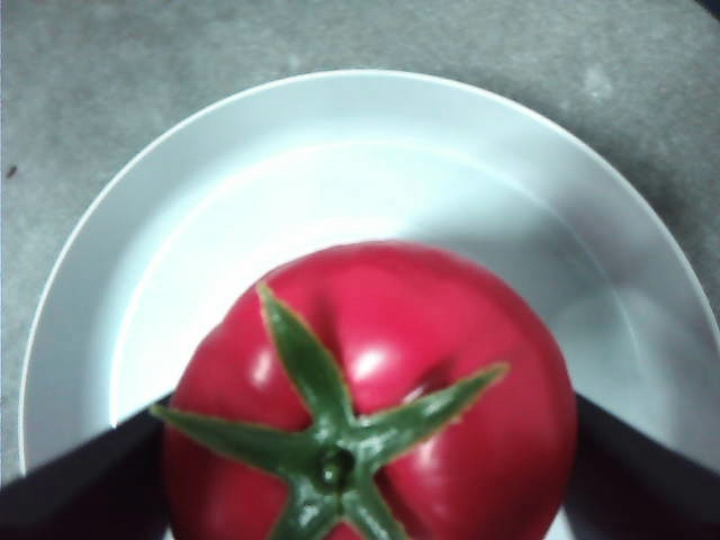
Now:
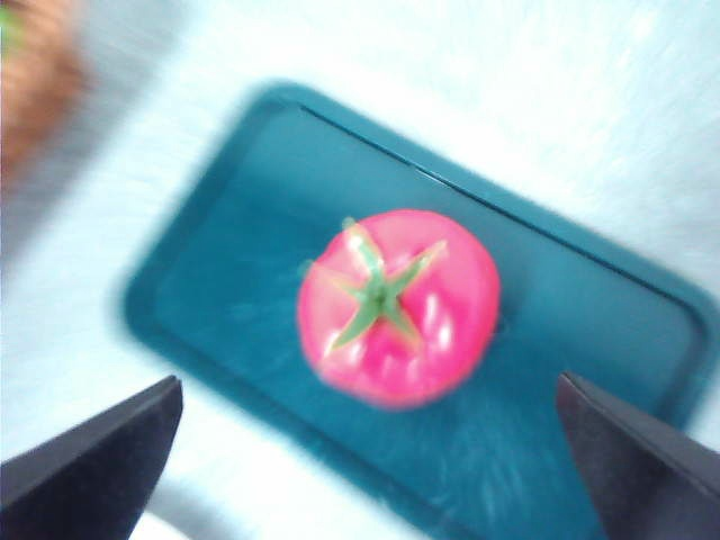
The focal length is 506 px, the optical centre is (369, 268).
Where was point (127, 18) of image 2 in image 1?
out of view
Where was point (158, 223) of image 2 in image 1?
out of view
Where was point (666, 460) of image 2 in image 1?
on the gripper
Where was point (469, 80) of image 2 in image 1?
out of view
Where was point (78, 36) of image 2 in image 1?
out of view
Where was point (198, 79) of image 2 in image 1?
out of view
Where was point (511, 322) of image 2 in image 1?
out of view
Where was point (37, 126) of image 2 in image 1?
out of view
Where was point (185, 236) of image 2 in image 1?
out of view
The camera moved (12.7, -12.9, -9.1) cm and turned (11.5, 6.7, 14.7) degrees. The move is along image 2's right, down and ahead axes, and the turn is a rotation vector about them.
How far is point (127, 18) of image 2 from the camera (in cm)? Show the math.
In image 1: out of view, so can't triangulate
Depth by eye ≈ 30.2 cm
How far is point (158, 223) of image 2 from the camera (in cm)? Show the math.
In image 1: out of view, so can't triangulate
Depth by eye ≈ 27.3 cm
